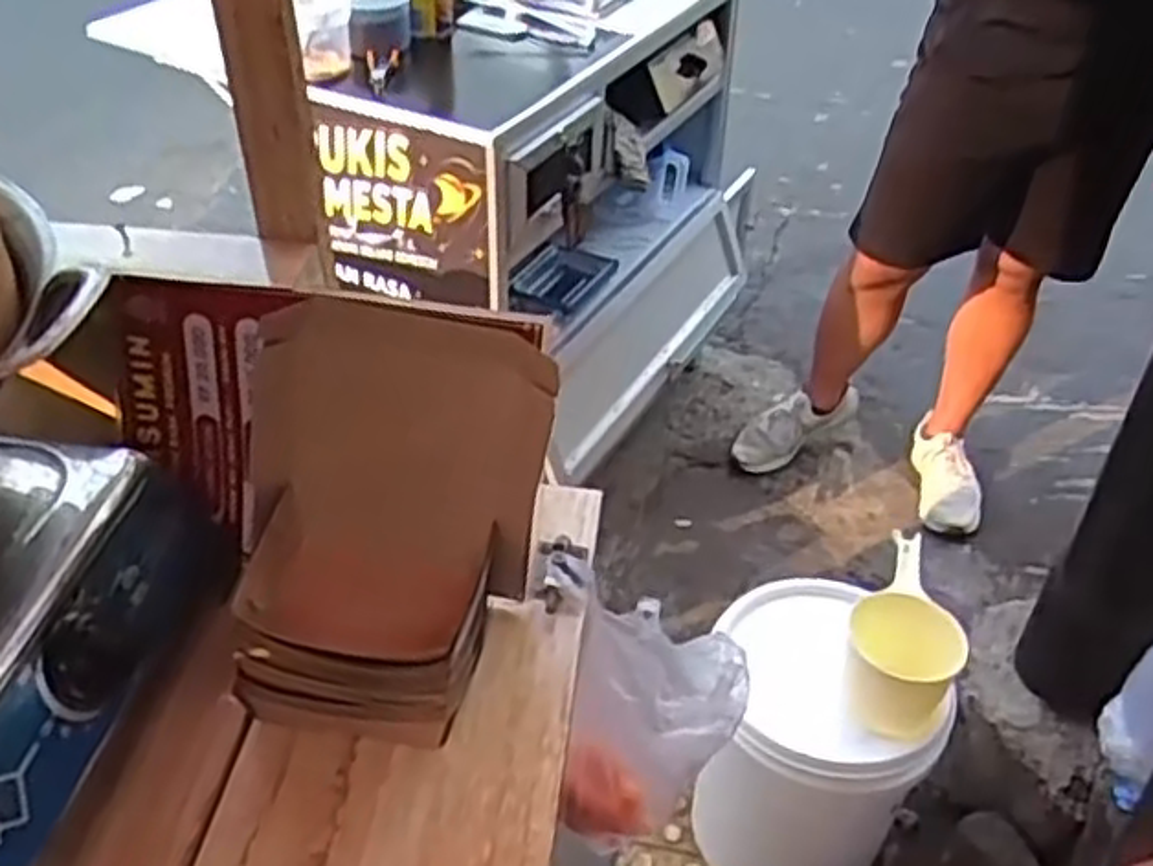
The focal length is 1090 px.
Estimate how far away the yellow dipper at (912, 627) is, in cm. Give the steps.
Edge pixels: (921, 536), (849, 699)
Real size ≈ 21.7 cm
Size in the image = √((921 − 849)² + (699 − 536)²) = 178 px
Depth = focal length × real size ÷ size in the image = 1090 × 21.7 ÷ 178 = 132.9 cm
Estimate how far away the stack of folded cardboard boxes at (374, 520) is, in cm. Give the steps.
Edge pixels: (416, 314), (349, 730)
Real size ≈ 24.7 cm
Size in the image = √((416 − 349)² + (730 − 314)²) = 421 px
Depth = focal length × real size ÷ size in the image = 1090 × 24.7 ÷ 421 = 64.0 cm
